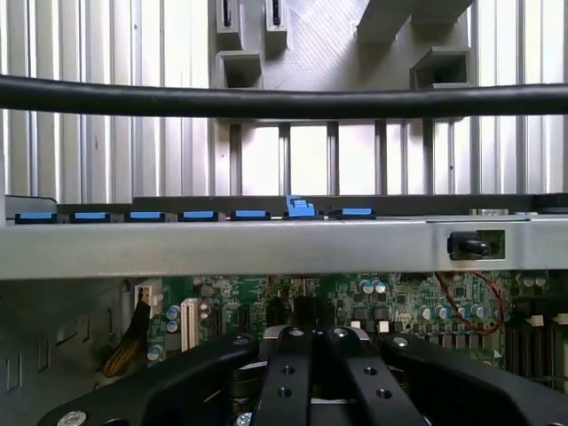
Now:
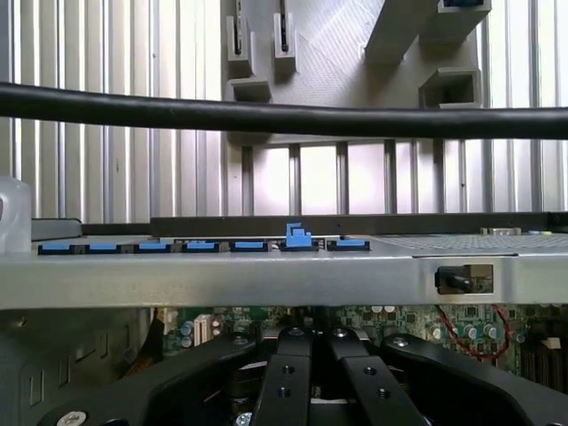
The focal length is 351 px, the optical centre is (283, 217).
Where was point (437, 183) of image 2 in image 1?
[427, 165]
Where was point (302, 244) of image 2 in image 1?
[305, 214]
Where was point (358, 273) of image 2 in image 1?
[370, 239]
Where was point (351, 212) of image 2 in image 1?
[341, 194]
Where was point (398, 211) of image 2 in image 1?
[389, 193]
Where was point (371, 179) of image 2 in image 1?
[361, 160]
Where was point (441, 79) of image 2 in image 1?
[433, 59]
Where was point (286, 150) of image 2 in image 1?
[275, 129]
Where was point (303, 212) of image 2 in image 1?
[293, 193]
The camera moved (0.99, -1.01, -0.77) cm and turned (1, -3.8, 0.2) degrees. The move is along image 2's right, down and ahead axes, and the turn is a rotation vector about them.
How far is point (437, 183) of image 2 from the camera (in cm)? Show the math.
In image 1: (427, 165)
Lens distortion: small
With the camera's turn undone = (427, 165) rotated by (-1, 3.8, -0.2) degrees = (454, 169)
Disparity in x = 454 - 437 = 17 px
Pixels from centre = 454 - 283 = 171 px
Depth = (focal length · move right - pixels from centre · move ahead) / disparity = (351 · 0.99 - 171 · (-0.77)) / 17 = (347.49 - (-131.67)) / 17 = 479.16 / 17 = 28.2 cm
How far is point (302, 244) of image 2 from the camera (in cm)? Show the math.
In image 1: (305, 214)
Lens distortion: small
With the camera's turn undone = (305, 214) rotated by (-1, 3.8, -0.2) degrees = (329, 220)
Disparity in x = 329 - 302 = 27 px
Pixels from centre = 329 - 283 = 46 px
Depth = (focal length · move right - pixels from centre · move ahead) / disparity = (351 · 0.99 - 46 · (-0.77)) / 27 = (347.49 - (-35.42)) / 27 = 382.91 / 27 = 14.2 cm
